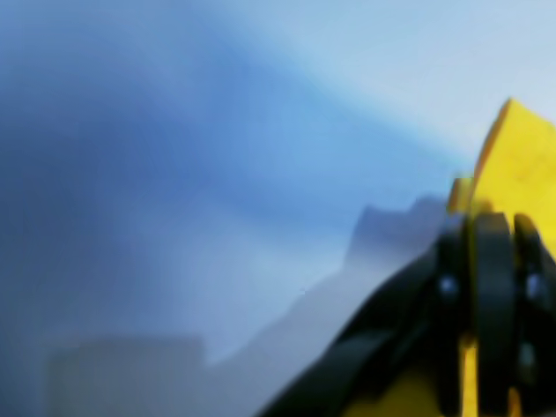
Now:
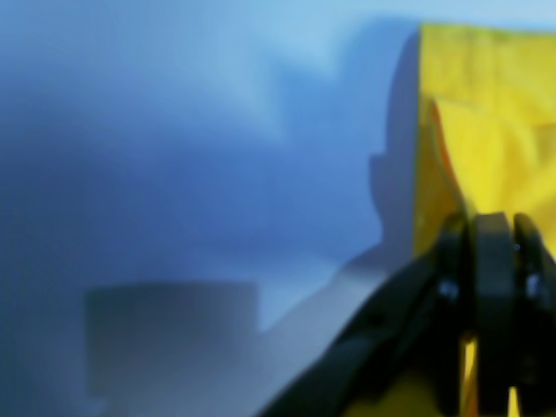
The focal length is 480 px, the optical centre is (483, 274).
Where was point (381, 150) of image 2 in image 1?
hidden
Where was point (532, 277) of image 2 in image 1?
on the gripper
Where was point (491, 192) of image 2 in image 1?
hidden
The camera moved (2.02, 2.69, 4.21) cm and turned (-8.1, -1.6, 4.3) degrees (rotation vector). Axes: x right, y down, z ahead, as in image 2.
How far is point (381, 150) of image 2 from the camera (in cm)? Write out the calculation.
Same point in image 1: hidden, so can't triangulate
Estimated depth ≈ 14.6 cm
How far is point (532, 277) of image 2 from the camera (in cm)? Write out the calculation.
Same point in image 1: it moves with the camera, so can't triangulate
Estimated depth ≈ 9.6 cm
